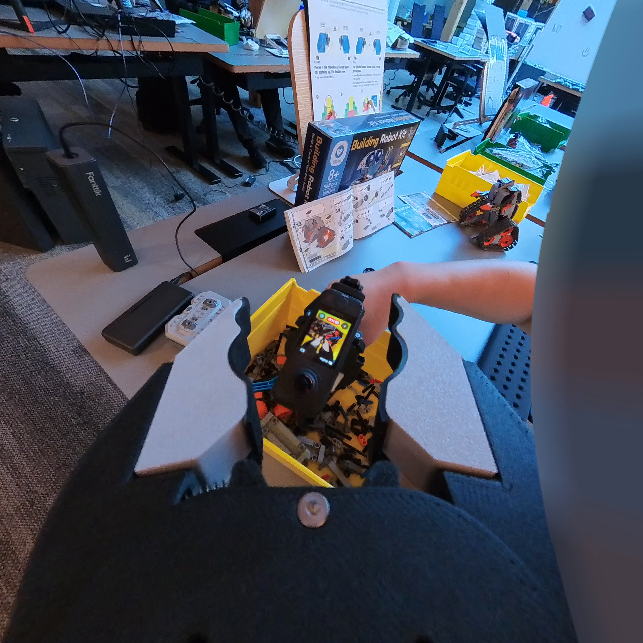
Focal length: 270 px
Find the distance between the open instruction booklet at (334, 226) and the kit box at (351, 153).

13.7 cm

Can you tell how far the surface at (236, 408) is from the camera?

7.4 cm

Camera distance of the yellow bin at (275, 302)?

38.5 cm

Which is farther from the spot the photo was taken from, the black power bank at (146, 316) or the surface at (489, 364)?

The surface at (489, 364)

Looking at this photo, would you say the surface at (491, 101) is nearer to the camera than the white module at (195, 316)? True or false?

False

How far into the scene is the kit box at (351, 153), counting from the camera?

52.1 cm

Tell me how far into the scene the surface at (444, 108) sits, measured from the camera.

448.1 cm

